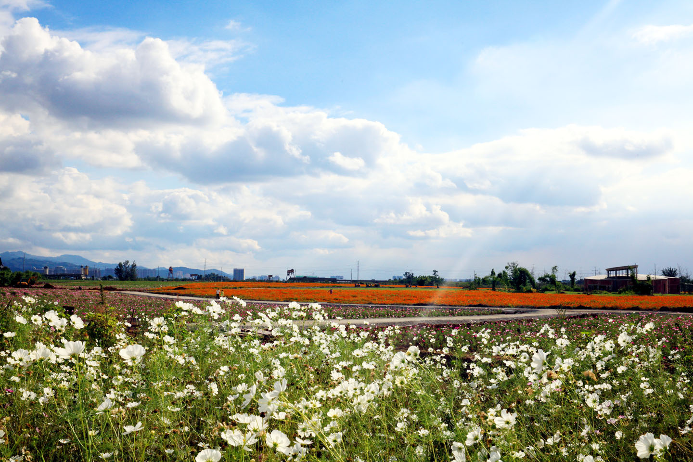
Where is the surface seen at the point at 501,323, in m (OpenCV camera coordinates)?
(4.31, 2.57, 11.38)

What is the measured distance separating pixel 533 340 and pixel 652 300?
66.6 feet

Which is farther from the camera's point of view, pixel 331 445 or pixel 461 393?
pixel 461 393

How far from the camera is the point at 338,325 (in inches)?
226

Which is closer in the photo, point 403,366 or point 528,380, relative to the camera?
point 403,366

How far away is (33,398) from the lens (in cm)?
314

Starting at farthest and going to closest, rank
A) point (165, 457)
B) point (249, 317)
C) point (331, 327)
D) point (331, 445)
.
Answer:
point (331, 327) → point (249, 317) → point (165, 457) → point (331, 445)

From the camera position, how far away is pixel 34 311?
833 cm

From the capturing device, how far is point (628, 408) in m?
3.59

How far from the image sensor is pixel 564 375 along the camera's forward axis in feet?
9.43

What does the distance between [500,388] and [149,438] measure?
4024 millimetres

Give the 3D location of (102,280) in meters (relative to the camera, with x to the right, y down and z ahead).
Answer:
(-31.15, 6.37, 52.41)

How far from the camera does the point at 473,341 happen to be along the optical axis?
845 centimetres

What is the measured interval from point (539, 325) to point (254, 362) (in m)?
8.62

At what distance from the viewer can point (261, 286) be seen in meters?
38.3

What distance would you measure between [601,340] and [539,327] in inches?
231

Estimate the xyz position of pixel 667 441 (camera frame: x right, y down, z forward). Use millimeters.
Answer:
(1458, 954, 1861)

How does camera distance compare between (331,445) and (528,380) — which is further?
(528,380)

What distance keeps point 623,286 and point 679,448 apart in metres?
61.0

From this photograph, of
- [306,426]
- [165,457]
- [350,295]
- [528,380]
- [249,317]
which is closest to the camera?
[306,426]

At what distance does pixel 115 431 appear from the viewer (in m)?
2.78

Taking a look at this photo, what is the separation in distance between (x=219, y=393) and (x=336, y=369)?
1.25m

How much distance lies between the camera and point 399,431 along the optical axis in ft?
9.02
